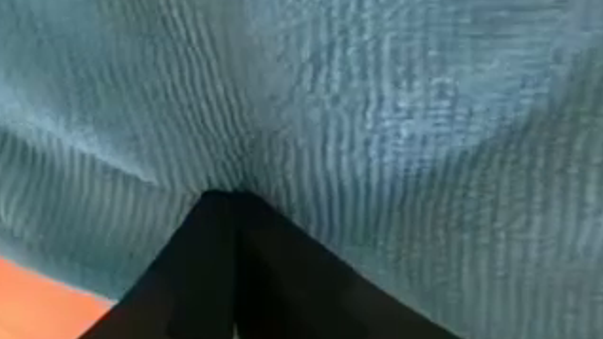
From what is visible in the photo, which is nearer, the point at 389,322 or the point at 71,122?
the point at 389,322

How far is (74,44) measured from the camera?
0.308 feet

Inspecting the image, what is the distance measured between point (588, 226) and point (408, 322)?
0.048 m

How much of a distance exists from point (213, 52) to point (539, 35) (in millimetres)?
44

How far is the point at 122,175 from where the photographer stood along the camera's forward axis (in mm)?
108

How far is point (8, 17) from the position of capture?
0.092 m

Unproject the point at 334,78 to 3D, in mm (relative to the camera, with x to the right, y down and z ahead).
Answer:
(4, -13, 91)

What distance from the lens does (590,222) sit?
0.102 m

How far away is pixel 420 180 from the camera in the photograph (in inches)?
4.02

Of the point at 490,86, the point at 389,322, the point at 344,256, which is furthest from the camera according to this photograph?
the point at 344,256

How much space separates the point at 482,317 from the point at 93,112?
7.6 centimetres

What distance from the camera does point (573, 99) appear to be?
92 mm

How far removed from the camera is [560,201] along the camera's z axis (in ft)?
0.331

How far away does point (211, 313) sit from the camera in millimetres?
64

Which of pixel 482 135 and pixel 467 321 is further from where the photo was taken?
pixel 467 321

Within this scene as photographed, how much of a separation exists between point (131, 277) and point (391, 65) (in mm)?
66

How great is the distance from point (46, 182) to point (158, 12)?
45 mm

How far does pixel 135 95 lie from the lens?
98 millimetres

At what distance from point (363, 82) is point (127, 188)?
0.047m

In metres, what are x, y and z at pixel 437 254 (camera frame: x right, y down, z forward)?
(0.022, 0.014, 0.111)

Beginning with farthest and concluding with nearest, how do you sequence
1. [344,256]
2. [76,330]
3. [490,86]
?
1. [76,330]
2. [344,256]
3. [490,86]

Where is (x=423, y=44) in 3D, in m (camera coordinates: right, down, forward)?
(0.016, -0.017, 0.088)

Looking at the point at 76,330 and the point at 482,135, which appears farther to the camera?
the point at 76,330
